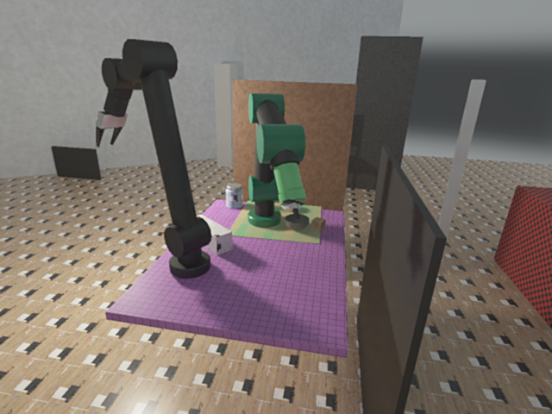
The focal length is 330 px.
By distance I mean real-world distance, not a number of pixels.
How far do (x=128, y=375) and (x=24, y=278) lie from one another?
3.729 ft

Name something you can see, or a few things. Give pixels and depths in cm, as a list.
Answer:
- jar (234, 196): 152.5 cm
- bowl (297, 226): 131.7 cm

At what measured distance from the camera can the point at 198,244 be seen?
1.018 meters

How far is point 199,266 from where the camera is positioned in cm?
102.6

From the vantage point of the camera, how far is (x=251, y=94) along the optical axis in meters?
1.217

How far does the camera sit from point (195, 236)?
3.283ft

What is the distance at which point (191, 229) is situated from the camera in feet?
3.281

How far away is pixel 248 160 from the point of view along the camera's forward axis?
1.907 meters

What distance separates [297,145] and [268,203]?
47.6 cm

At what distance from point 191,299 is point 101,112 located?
705 mm

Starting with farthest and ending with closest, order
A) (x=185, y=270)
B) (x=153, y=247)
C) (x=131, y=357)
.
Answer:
1. (x=153, y=247)
2. (x=131, y=357)
3. (x=185, y=270)

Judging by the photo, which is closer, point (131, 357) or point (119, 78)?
point (119, 78)

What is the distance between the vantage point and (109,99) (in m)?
1.120

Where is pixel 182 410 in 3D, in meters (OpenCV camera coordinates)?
(-0.358, 0.777, 1.278)

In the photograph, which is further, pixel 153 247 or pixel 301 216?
pixel 153 247

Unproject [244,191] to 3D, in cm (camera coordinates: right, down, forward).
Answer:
(-18.7, -9.5, 198.0)

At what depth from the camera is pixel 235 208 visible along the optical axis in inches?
60.93

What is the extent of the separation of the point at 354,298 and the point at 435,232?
1.390m
